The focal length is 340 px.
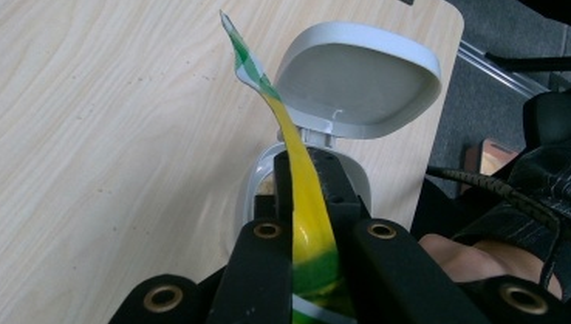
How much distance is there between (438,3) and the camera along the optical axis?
0.417 meters

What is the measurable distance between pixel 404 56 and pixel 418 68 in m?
0.015

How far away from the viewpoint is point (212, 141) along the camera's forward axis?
0.956 ft

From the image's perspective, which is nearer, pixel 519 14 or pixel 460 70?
pixel 460 70

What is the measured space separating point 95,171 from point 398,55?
23.7 cm

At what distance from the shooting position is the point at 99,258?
24.4 cm

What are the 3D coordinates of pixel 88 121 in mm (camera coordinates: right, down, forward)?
(-162, -33, 269)

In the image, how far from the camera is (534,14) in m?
1.490

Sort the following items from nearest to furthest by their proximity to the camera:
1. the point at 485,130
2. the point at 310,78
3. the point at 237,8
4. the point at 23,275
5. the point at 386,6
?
the point at 310,78 → the point at 23,275 → the point at 237,8 → the point at 386,6 → the point at 485,130

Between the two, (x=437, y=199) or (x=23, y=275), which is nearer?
(x=23, y=275)

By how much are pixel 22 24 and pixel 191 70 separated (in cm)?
14.6

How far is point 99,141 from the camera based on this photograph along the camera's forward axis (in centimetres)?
26.7

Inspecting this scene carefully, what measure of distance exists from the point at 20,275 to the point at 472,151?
1.240 m

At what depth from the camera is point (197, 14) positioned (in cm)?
32.3

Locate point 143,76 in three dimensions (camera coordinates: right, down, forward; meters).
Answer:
(-0.126, -0.075, 0.291)

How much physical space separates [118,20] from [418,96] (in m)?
0.274

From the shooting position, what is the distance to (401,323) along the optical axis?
53 millimetres

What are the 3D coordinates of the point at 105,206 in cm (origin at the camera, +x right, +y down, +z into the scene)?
(-13.9, 3.5, 25.5)

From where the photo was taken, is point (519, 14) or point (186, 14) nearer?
point (186, 14)

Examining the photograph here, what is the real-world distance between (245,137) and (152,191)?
91 millimetres

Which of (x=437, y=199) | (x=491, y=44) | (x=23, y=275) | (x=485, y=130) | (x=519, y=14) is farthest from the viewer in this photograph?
(x=519, y=14)

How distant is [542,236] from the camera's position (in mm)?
209

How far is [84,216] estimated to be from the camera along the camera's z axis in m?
0.249
